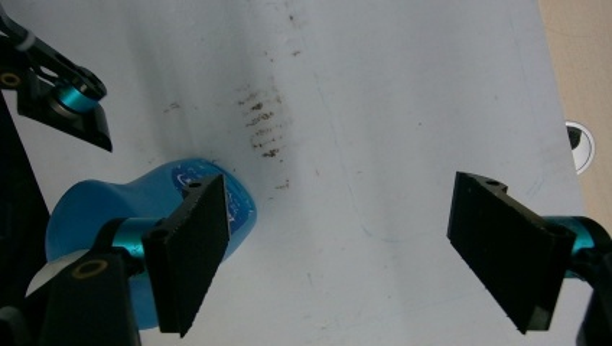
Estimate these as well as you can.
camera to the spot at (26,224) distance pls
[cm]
33.1

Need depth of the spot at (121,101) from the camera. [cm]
30.2

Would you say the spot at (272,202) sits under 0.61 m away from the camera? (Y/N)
Y.

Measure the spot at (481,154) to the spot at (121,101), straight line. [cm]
34.4

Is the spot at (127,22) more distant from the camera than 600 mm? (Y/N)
N.

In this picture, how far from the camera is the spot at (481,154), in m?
0.288

